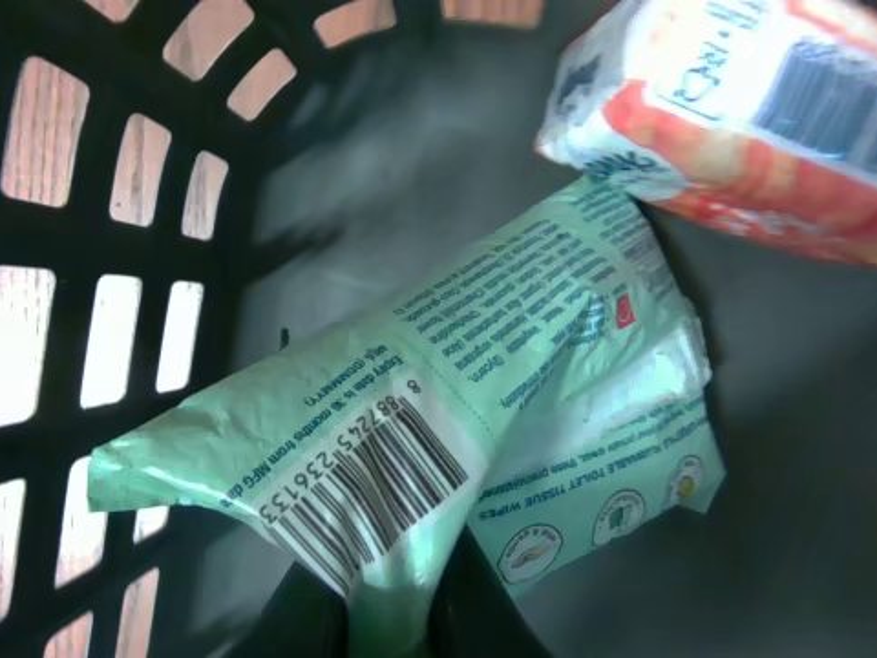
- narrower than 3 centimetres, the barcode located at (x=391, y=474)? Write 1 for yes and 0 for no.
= 1
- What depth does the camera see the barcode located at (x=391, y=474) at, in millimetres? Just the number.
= 71
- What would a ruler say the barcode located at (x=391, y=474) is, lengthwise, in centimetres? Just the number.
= 2.2
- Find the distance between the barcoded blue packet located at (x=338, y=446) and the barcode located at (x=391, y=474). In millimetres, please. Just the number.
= 7
